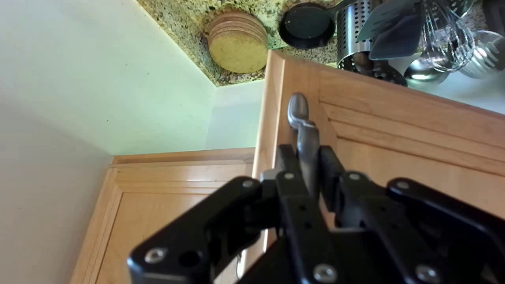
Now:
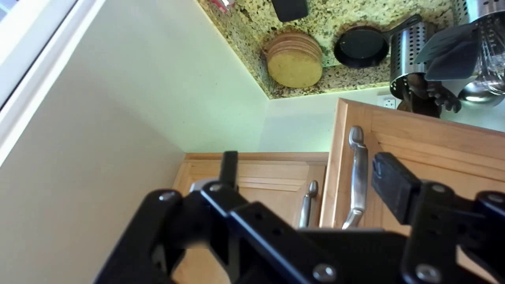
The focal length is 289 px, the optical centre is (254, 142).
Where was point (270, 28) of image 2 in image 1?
[207, 8]
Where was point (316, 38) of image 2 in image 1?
[259, 17]
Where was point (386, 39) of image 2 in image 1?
[331, 17]
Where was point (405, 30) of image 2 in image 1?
[350, 6]
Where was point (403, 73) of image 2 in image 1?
[349, 52]
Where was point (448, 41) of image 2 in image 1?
[390, 15]
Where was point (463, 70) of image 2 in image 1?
[407, 47]
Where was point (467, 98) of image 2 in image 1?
[413, 76]
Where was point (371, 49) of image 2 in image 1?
[317, 28]
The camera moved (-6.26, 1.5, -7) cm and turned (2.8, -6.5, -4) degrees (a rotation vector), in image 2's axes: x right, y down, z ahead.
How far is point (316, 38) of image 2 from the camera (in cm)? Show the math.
In image 1: (259, 17)
Lens distortion: small
With the camera's turn undone = (259, 17) rotated by (-2.8, 6.5, 4) degrees = (300, 34)
Disparity in x = 300 - 316 = -16 px
Pixels from centre = 300 - 254 = 46 px
Depth = (focal length · move right - pixels from centre · move ahead) / disparity = (289 · (-6.26) - 46 · (-7)) / (-16) = (-1809.14 - (-322)) / (-16) = -1487.14 / (-16) = 92.9 cm
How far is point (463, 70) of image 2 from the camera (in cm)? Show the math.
In image 1: (407, 47)
Lens distortion: small
With the camera's turn undone = (407, 47) rotated by (-2.8, 6.5, 4) degrees = (456, 69)
Disparity in x = 456 - 463 = -7 px, too small to triangulate
Depth by eye ≈ 53.7 cm
